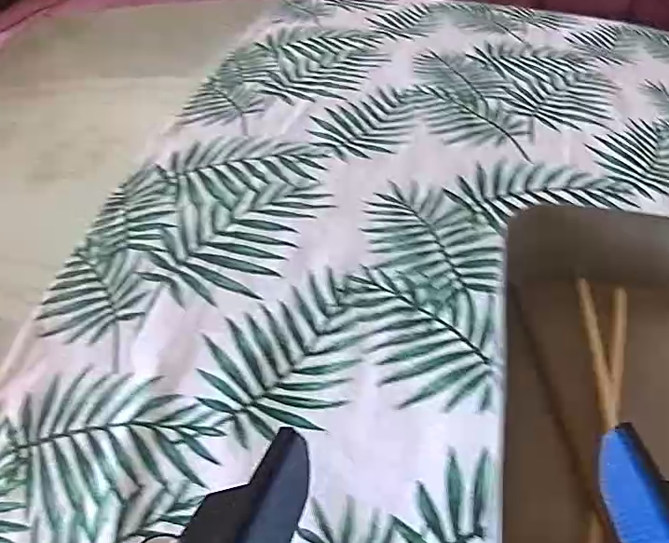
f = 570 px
If I'm looking through this camera, how far away is the point at 318,366? (Unit: centimeters) Use a full sentence.
Answer: The depth at the point at 318,366 is 27.0 centimetres.
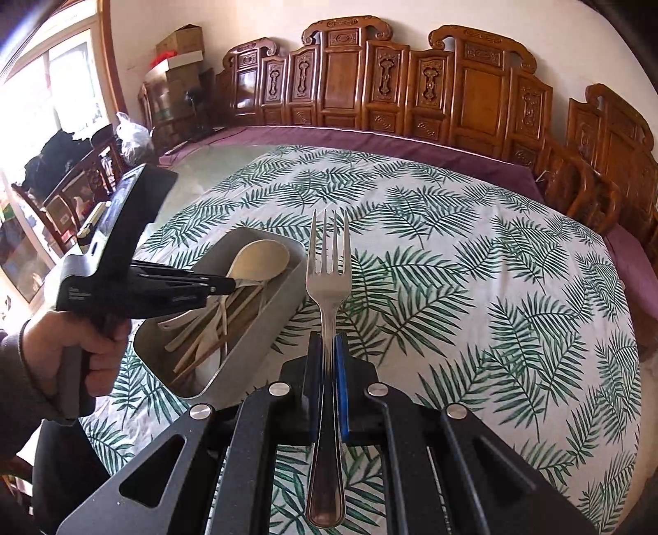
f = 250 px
If I'm looking through this camera, how far away is the point at 522,338? (Unit: centimeters) Use a full sentence.
Answer: The depth at the point at 522,338 is 23.2 centimetres.
